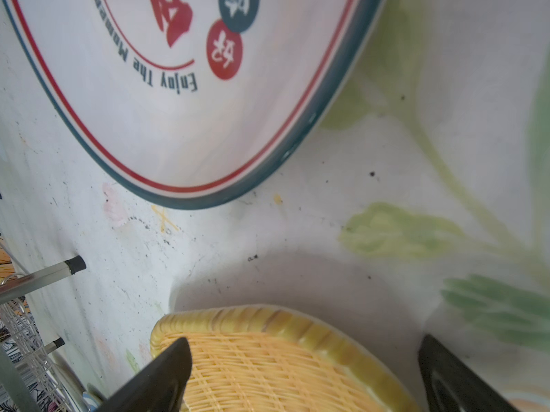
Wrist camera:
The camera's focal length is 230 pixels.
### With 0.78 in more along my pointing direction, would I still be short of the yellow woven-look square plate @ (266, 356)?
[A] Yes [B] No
[B]

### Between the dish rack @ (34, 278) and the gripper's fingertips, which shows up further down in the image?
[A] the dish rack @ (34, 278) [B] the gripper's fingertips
[B]

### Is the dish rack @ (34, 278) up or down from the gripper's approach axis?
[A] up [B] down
[B]

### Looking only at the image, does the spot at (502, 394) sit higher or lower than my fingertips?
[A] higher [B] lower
[B]

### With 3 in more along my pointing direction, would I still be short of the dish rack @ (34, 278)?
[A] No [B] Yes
[B]

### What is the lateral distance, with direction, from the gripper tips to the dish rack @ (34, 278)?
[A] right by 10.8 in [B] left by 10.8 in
[B]

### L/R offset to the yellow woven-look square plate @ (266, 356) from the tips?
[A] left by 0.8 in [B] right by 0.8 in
[A]

